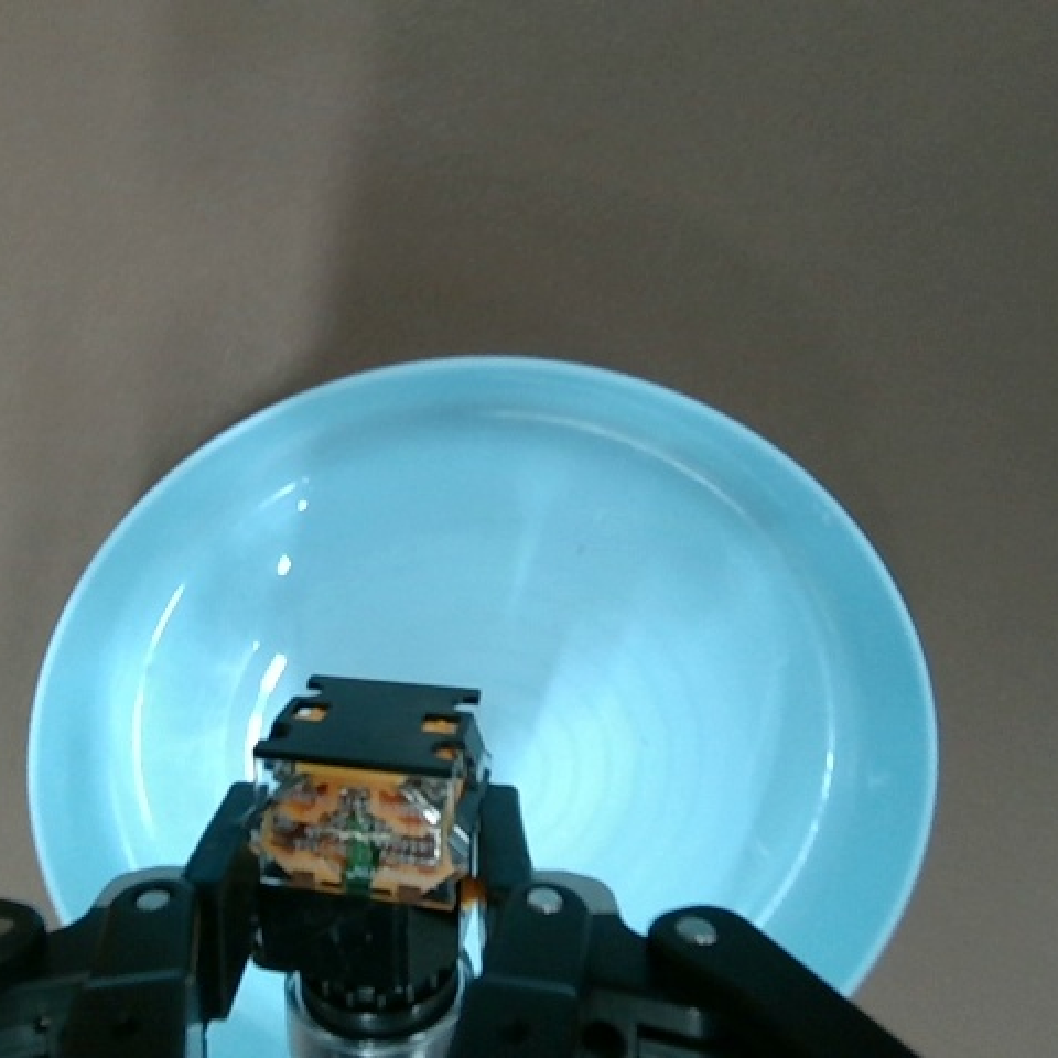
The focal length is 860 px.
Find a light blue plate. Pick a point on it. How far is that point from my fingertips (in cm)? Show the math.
Where the fingertips would meet: at (369, 861), depth ≈ 16.4 cm
Light blue plate: at (560, 538), depth ≈ 17.6 cm
Ahead = object depth - fingertip depth = 17.6 - 16.4 = 1.2 cm
Right of the fingertips ≈ 3.9 cm
Down from the fingertips ≈ -6.2 cm
Distance = √(ahead² + right² + down²) = √(1.2² + 3.9² + (-6.2)²) = 7.4 cm
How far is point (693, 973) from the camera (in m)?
0.10
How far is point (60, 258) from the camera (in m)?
0.17
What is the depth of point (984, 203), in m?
0.17
